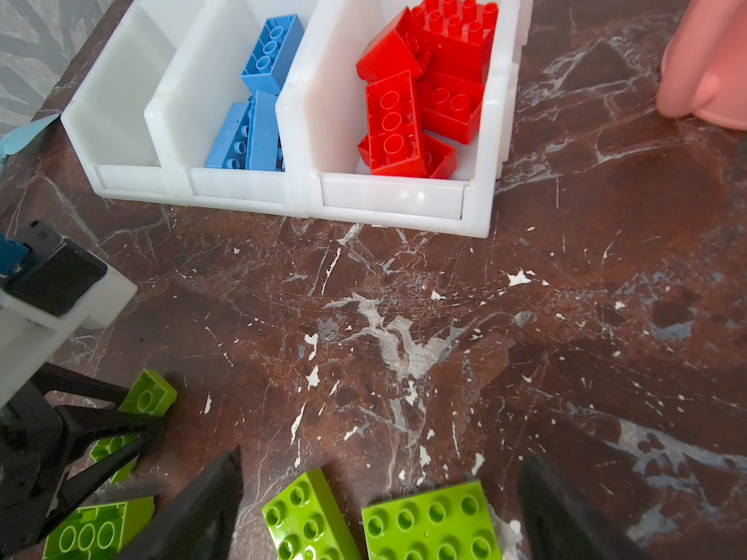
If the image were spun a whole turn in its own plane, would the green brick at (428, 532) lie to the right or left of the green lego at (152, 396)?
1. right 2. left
1.
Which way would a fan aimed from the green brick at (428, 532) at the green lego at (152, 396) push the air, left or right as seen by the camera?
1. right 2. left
2.
